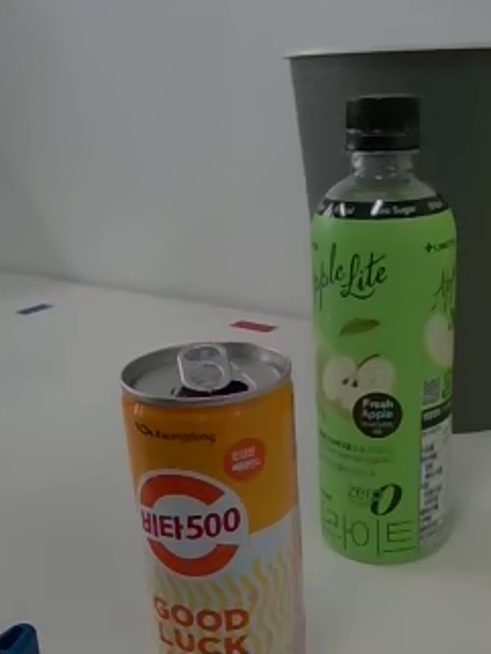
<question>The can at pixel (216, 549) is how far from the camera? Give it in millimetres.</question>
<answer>Around 235 millimetres.</answer>
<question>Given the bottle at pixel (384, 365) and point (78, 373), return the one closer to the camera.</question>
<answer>It's the bottle at pixel (384, 365).</answer>
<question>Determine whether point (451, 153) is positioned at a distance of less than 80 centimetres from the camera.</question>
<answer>yes</answer>
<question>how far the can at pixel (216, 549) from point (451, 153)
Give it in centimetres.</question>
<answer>approx 28.3 centimetres</answer>
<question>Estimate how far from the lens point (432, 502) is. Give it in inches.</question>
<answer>Its depth is about 14.0 inches.</answer>
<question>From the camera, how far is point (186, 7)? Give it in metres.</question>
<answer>Looks like 0.767 metres.</answer>
